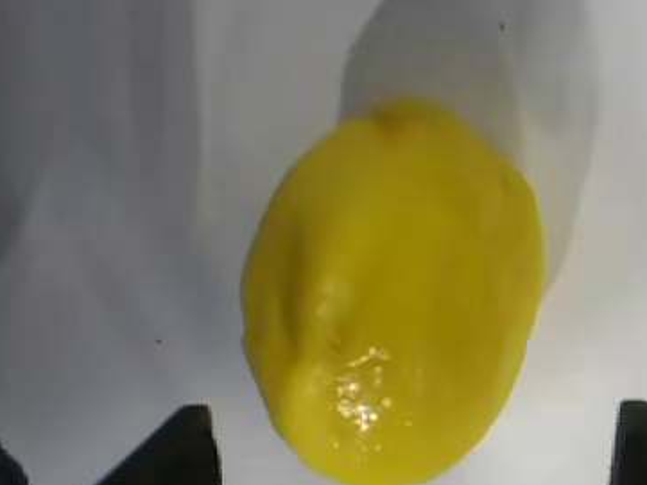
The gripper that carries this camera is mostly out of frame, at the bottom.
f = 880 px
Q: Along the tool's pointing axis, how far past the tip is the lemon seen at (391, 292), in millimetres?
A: ~25mm
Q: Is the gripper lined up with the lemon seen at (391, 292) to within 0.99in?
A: yes
